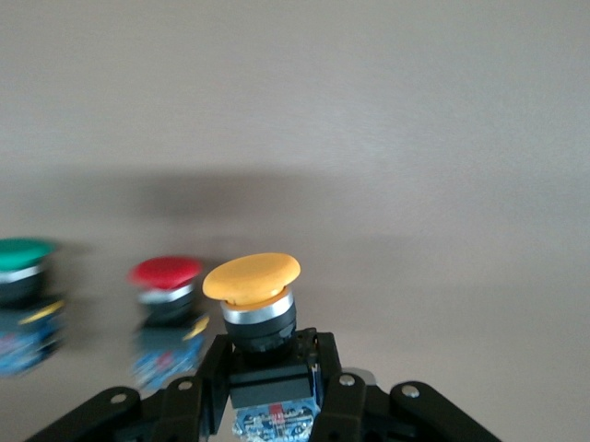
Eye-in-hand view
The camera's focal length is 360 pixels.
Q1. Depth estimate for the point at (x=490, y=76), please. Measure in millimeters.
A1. 227 mm

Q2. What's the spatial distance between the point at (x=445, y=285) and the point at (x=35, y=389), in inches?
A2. 11.9 in

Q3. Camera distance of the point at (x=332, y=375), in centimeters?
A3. 12.2 cm

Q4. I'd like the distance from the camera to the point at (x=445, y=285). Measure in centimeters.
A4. 25.1 cm

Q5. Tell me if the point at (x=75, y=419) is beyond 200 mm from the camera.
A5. No

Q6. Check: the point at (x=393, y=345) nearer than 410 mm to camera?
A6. Yes

